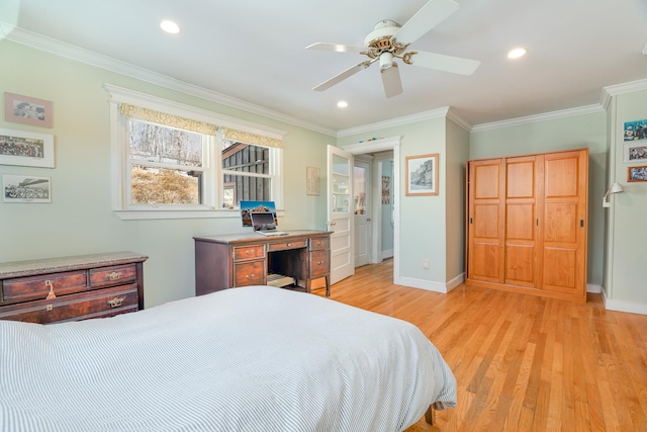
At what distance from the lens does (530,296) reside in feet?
12.2

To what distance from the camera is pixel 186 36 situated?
217 cm

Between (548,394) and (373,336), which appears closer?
(373,336)

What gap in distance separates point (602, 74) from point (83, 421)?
4341 mm

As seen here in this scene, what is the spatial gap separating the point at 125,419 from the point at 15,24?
9.21ft

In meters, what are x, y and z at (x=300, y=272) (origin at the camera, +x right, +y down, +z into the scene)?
(-0.28, 0.71, 3.62)

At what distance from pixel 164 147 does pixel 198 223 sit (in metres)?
0.84

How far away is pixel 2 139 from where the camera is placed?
2043 millimetres

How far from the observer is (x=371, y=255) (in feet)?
20.0

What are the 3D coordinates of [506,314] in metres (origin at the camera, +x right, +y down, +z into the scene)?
(1.98, 1.06, 3.12)

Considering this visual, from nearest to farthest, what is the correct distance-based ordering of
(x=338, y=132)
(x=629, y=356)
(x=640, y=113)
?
(x=629, y=356)
(x=640, y=113)
(x=338, y=132)

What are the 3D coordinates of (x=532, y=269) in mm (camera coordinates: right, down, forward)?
(2748, 705, 3805)

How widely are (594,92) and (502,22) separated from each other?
224cm

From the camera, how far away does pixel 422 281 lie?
4.08 m

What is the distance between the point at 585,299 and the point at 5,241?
562 cm

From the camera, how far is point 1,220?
204 cm

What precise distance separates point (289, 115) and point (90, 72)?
217cm

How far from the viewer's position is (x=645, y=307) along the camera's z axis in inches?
119

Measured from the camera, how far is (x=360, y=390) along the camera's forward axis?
0.97m

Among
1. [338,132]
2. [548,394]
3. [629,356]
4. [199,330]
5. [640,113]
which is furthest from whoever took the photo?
[338,132]

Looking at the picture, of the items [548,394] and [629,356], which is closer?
[548,394]

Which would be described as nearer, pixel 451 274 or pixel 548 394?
pixel 548 394

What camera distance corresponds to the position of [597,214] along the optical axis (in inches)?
149
